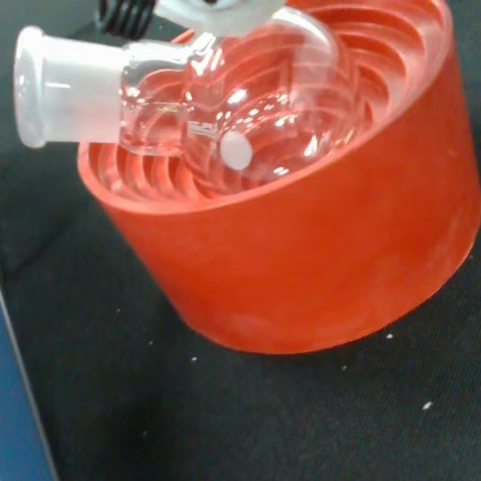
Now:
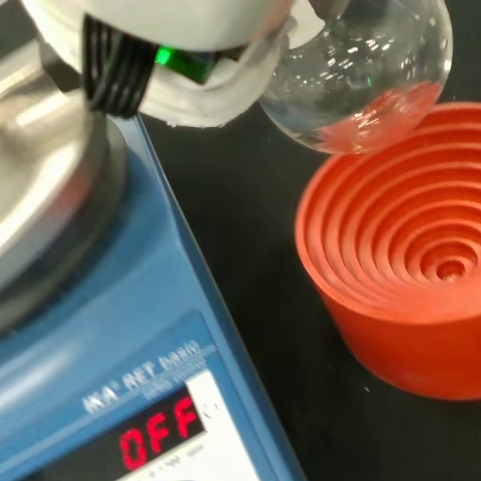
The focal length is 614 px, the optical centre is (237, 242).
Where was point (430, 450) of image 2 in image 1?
[270, 424]
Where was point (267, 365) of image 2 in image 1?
[71, 348]
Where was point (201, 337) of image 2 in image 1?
out of view
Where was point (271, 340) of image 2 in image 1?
[81, 316]
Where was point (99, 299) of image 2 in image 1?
out of view
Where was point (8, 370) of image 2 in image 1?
out of view
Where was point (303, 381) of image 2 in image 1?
[113, 361]
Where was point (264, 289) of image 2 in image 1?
[83, 259]
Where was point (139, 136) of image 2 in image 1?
out of view
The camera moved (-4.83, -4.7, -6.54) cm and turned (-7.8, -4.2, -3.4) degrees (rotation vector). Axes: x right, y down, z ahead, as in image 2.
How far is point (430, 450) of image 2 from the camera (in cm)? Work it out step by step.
Same point in image 1: (270, 424)
Lens distortion: small
Corrected for the turn = (270, 424) rotated by (7.8, 4.2, 3.4) degrees = (306, 340)
Parallax in x = 306 - 430 = -124 px
Pixels from centre = 306 - 237 = 69 px
Depth = (focal length * move right - pixels from centre * move ahead) / parallax = (614 * (-4.83) - 69 * (-6.54)) / (-124) = (-2965.62 - (-451.26)) / (-124) = -2514.36 / (-124) = 20.3 cm
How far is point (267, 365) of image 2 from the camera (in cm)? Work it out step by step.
Same point in image 1: (71, 348)
Lens distortion: small
Corrected for the turn = (71, 348) rotated by (7.8, 4.2, 3.4) degrees = (117, 254)
Parallax in x = 117 - 267 = -150 px
Pixels from centre = 117 - 237 = -120 px
Depth = (focal length * move right - pixels from centre * move ahead) / parallax = (614 * (-4.83) - (-120) * (-6.54)) / (-150) = (-2965.62 - 784.8) / (-150) = -3750.42 / (-150) = 25.0 cm
